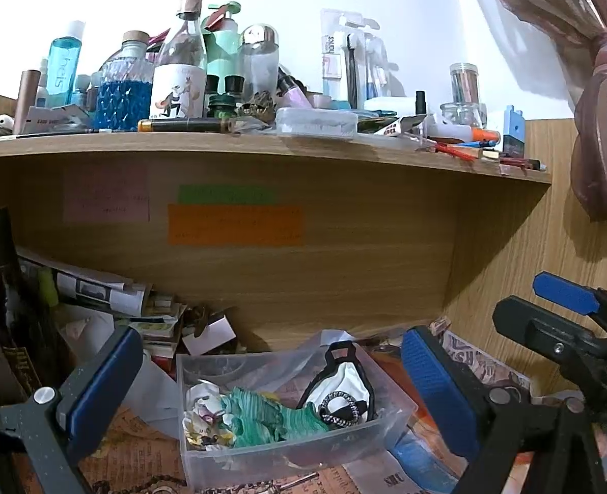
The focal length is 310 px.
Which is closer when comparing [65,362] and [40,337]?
[40,337]

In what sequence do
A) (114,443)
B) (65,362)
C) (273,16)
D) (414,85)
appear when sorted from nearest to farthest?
(65,362) < (114,443) < (273,16) < (414,85)

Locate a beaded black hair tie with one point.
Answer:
(339, 413)

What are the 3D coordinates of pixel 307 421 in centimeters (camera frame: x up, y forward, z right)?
(-18.6, 29.7, 0.8)

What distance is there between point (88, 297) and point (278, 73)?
0.36 m

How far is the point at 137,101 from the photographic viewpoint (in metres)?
0.24

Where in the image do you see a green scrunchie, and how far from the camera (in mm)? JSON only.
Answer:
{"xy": [273, 420], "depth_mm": 284}

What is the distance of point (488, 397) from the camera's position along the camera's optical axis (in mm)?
66

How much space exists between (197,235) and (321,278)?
0.700 feet

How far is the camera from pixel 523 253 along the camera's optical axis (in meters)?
0.41

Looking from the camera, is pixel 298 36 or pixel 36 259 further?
pixel 298 36

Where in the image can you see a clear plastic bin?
[288,451]

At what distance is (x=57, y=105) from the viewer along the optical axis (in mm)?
246

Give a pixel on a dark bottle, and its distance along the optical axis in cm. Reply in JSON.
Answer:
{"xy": [13, 298], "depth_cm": 19.6}

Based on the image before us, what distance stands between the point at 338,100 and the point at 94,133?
0.33 meters

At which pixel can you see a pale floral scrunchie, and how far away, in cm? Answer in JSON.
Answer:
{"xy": [204, 415], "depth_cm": 26.5}

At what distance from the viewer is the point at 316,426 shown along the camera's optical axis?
0.944 feet

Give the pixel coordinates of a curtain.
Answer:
(604,114)

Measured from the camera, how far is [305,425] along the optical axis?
29.1 cm

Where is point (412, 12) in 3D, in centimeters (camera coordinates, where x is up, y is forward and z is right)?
(45.8, 46.4, 23.0)

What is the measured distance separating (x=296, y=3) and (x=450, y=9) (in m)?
0.36

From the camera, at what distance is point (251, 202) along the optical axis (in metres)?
0.46

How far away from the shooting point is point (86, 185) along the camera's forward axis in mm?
379
